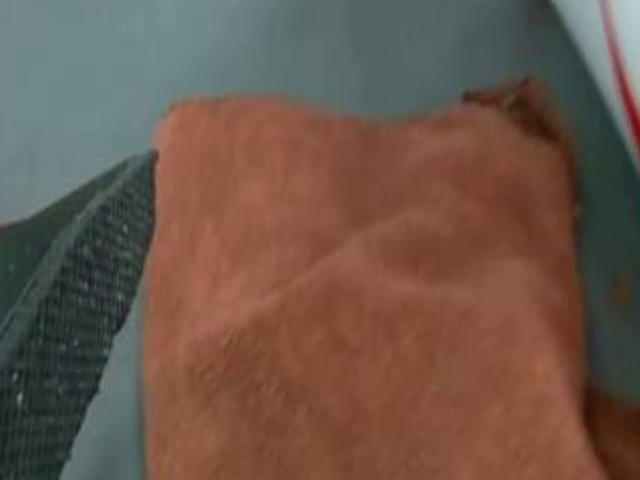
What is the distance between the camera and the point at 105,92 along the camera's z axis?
1.006 feet

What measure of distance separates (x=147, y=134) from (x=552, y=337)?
7.29 inches

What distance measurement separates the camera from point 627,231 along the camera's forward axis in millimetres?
208

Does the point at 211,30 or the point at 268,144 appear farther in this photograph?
the point at 211,30

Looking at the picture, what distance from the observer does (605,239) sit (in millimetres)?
208

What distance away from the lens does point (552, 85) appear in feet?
0.865

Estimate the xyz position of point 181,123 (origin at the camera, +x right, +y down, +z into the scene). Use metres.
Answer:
(-0.047, -0.030, 0.225)

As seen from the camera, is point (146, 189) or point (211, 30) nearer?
point (146, 189)

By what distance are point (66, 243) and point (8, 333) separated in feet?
0.046

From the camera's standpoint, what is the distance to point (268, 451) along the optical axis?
0.149 m

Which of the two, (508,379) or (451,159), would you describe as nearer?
(508,379)

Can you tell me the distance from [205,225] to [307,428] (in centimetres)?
6.6

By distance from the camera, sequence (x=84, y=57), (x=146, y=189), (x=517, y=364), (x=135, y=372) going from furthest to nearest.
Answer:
1. (x=84, y=57)
2. (x=135, y=372)
3. (x=517, y=364)
4. (x=146, y=189)

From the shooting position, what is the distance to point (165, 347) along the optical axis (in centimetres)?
17.4

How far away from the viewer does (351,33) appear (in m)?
0.320

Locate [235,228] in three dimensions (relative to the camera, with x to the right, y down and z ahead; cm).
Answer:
(-2.4, -0.3, 19.4)

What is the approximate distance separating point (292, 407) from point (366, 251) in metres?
0.037

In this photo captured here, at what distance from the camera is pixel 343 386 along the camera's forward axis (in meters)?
0.153

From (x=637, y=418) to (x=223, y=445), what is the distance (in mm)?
97

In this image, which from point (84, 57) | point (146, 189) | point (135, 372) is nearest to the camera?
point (146, 189)

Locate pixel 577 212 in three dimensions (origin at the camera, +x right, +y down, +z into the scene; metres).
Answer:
(0.084, -0.007, 0.211)

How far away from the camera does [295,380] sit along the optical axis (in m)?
0.155

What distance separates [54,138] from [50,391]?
0.217 meters
